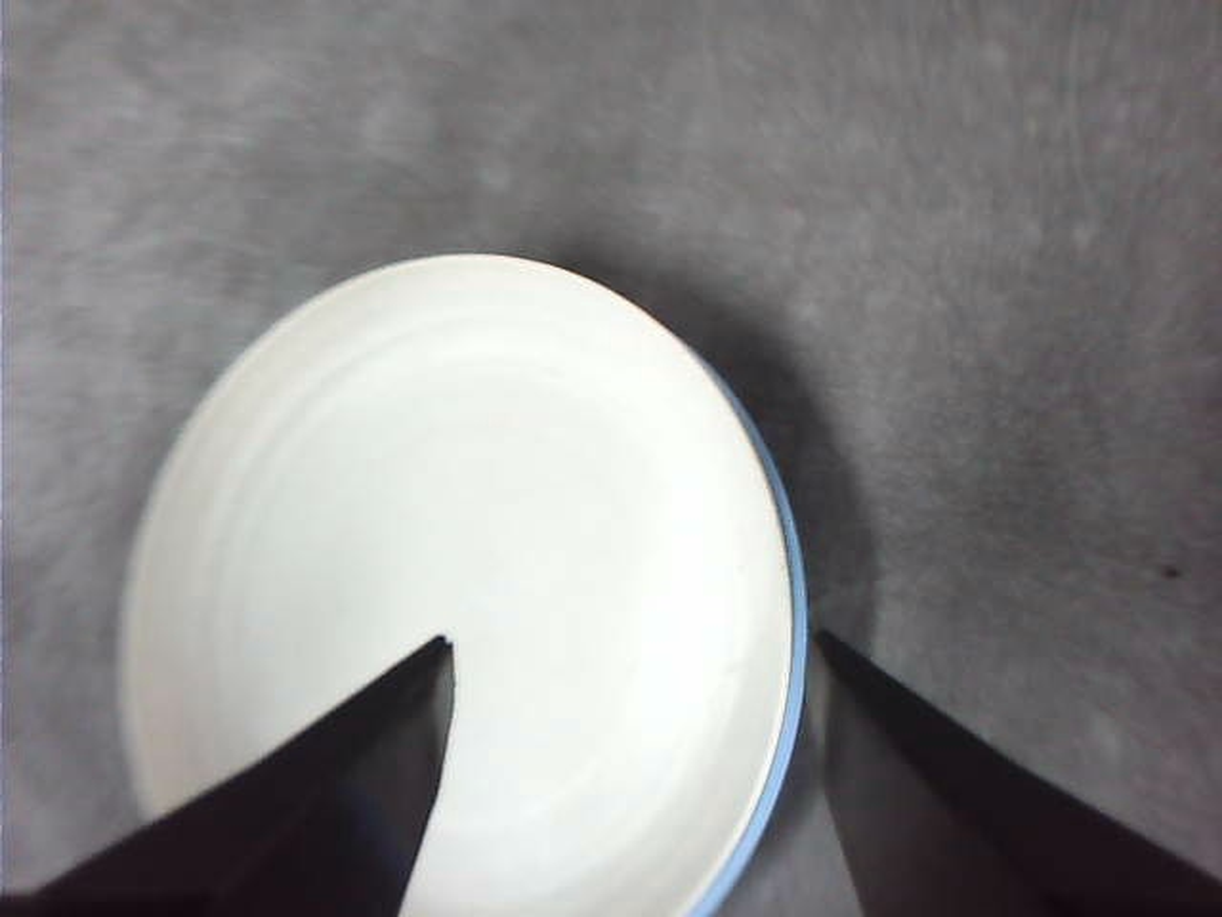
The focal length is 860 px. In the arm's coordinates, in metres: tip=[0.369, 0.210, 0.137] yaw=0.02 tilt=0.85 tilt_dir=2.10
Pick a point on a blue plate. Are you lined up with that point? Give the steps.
Blue plate: at (787, 575)
Where the gripper would land, going straight down: (835, 708)
Offset right in the picture ≈ 0.000 m
Offset up in the picture ≈ 0.027 m
Picture right, in the arm's axes = (cos(yaw), sin(yaw)) = (cos(0.02), sin(0.02)) = (1.000, 0.020)
Picture up, in the arm's axes = (-sin(yaw), cos(yaw)) = (-0.020, 1.000)
Move = offset right * picture right + offset up * picture up = 0.000 * (1.000, 0.020) + 0.027 * (-0.020, 1.000) = (-0.001, 0.027) m
New position = tip + move = (0.369, 0.210) + (-0.001, 0.027) = (0.368, 0.237) m
Distance to move = sqrt((-0.001)^2 + 0.027^2) = 0.027 m
Lined up (within 0.02 m)? 0.027 >= 0.02, so no
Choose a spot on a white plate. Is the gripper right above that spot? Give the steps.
White plate: at (480, 554)
Where the gripper would land, going straight down: (835, 708)
Offset right in the picture ≈ -0.099 m
Offset up in the picture ≈ 0.045 m
Picture right, in the arm's axes = (cos(yaw), sin(yaw)) = (cos(0.02), sin(0.02)) = (1.000, 0.020)
Picture up, in the arm's axes = (-sin(yaw), cos(yaw)) = (-0.020, 1.000)
Move = offset right * picture right + offset up * picture up = -0.099 * (1.000, 0.020) + 0.045 * (-0.020, 1.000) = (-0.100, 0.043) m
New position = tip + move = (0.369, 0.210) + (-0.100, 0.043) = (0.269, 0.253) m
Distance to move = sqrt((-0.100)^2 + 0.043^2) = 0.109 m
Lined up (within 0.02 m)? 0.109 >= 0.02, so no
